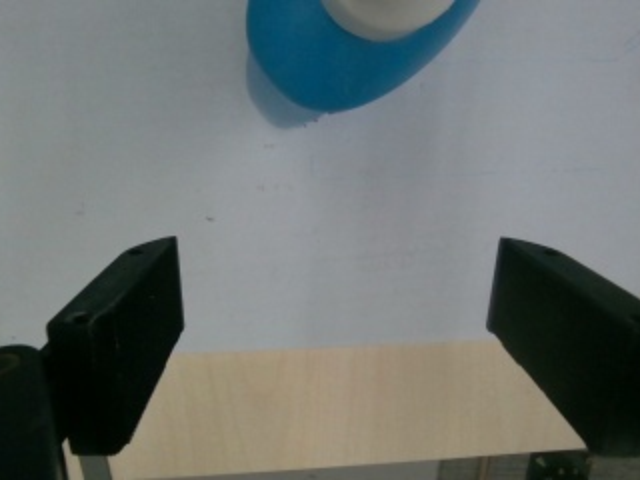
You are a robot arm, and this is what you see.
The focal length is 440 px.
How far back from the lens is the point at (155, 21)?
0.251 meters
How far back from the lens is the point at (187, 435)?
0.319 meters
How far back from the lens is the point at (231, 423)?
0.321 meters
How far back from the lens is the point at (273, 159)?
0.279 meters
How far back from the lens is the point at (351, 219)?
0.296 meters
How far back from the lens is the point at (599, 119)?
0.303 meters
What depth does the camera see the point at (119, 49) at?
0.252 meters
